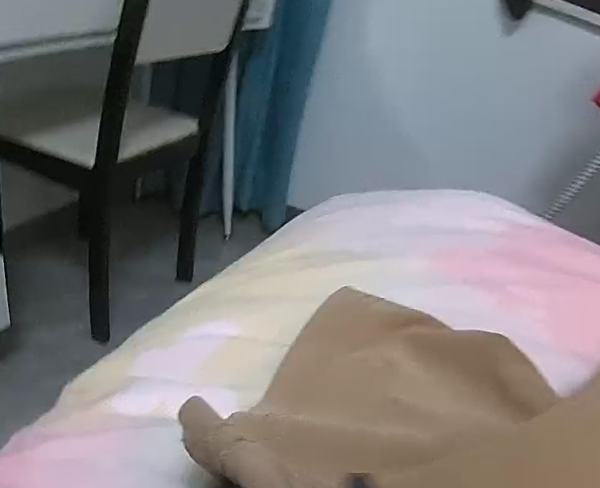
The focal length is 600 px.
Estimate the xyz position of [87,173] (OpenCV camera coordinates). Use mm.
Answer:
(-404, -144, 1075)

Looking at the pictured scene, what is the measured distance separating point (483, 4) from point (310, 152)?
0.705m

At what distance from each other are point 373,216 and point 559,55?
4.103 feet

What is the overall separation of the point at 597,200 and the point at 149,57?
1.099 m

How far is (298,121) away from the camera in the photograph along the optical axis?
1.791m

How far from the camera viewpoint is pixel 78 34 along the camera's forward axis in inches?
36.27

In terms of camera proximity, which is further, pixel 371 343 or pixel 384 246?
pixel 384 246

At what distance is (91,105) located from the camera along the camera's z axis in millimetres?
1297

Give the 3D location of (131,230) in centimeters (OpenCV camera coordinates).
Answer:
(-48.2, -4.7, 164.5)

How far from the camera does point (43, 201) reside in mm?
1554

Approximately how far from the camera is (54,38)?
34.69 inches

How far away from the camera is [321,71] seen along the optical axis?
1761mm

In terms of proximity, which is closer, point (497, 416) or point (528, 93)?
point (497, 416)

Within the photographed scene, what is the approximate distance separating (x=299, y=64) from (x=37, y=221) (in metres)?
0.886

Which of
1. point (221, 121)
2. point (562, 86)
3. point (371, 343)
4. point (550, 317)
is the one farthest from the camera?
point (221, 121)

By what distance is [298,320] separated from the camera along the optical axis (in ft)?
0.926

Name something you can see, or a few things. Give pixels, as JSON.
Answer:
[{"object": "chair", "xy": [162, 107]}, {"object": "T-shirt", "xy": [530, 426]}]

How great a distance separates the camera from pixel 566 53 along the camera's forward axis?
1.363 m
